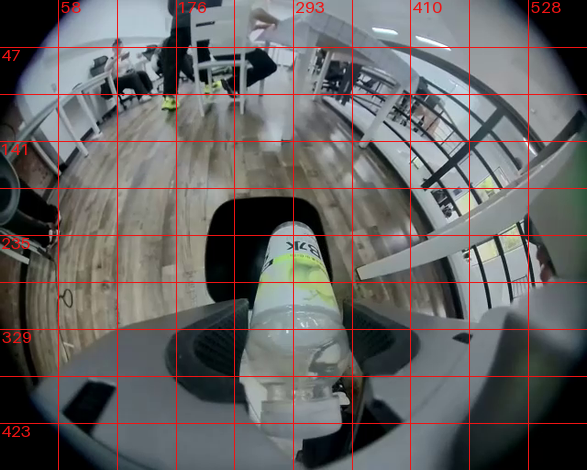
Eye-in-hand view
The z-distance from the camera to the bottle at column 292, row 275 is 0.089 metres.
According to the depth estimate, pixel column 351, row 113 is 1.205 metres from the camera.
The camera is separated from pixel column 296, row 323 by 0.062 metres.
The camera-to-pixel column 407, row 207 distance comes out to 0.832 metres.
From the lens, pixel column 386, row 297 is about 0.523 metres away.
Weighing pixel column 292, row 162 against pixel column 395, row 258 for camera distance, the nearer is pixel column 395, row 258.
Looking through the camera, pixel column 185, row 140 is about 0.658 metres away.
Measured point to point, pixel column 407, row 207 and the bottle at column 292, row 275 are 1.116 metres apart.
